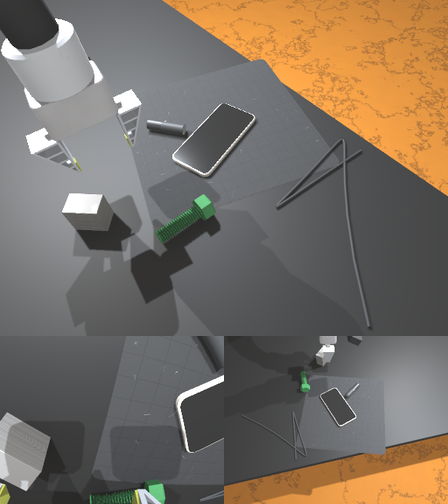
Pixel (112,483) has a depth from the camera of 21.8 cm.
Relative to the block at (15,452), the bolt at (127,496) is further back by 7.3 cm.
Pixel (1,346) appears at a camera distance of 13.0 cm.
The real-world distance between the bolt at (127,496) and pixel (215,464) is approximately 12.2 cm.
